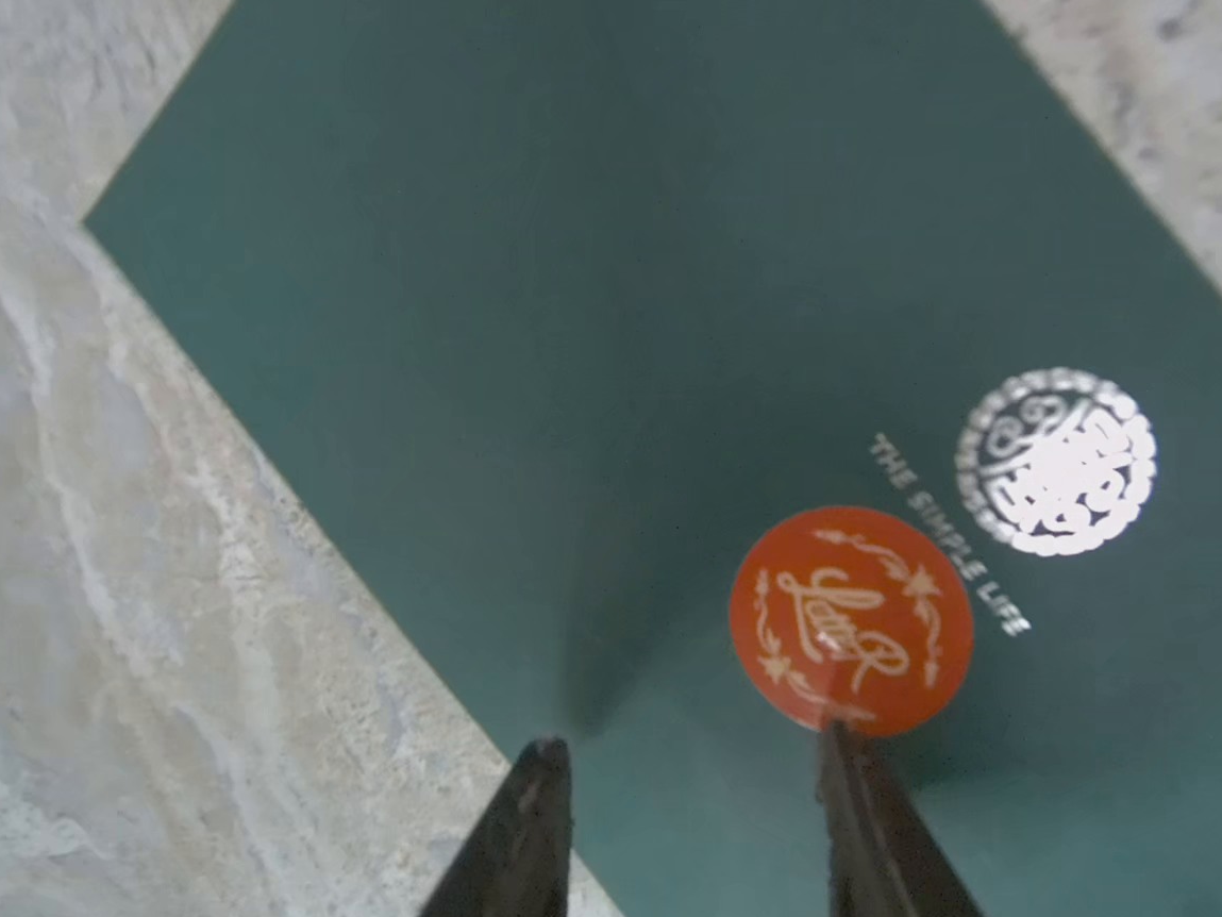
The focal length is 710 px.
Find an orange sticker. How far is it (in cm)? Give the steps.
Pixel: (852, 622)
Endpoints: (729, 607), (972, 632)
Size in pixels = sqrt((972 - 729)**2 + (632 - 607)**2) = 244 px
Real size ~ 3.2 cm
Distance from the camera = focal length * real size / size in pixels = 710 * 3.2 / 244 = 9.3 cm
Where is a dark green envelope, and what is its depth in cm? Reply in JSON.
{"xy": [611, 197], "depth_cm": 9.6}
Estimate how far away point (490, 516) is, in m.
0.107
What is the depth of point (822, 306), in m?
0.092
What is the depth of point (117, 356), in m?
0.120
